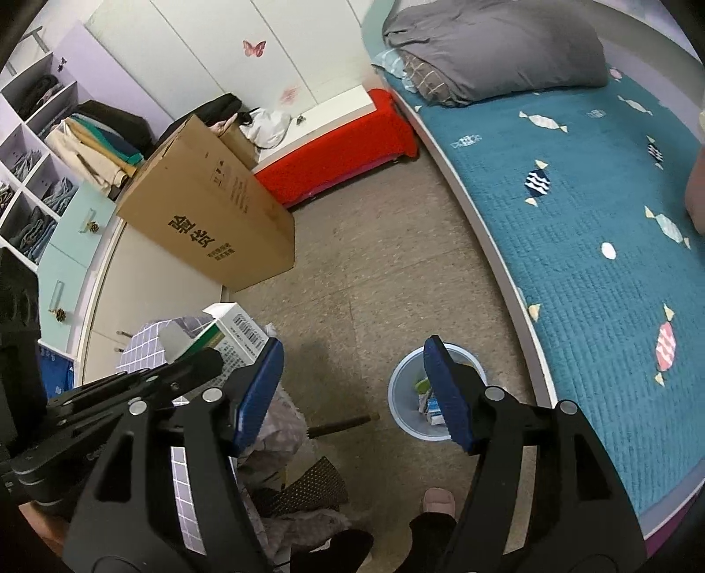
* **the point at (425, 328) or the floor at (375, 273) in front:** The point at (425, 328).
